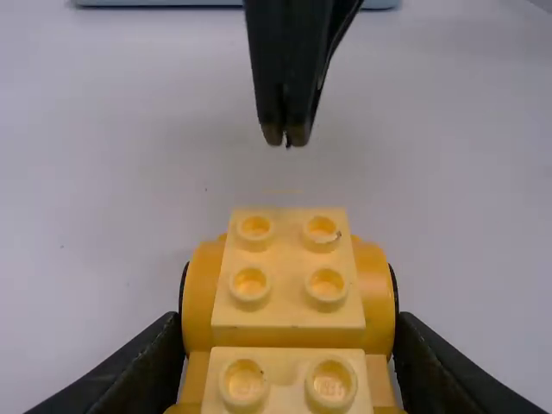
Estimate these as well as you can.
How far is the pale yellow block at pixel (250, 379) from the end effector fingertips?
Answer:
0.031 metres
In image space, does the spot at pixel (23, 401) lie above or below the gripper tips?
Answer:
below
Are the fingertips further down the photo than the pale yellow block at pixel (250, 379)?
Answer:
no
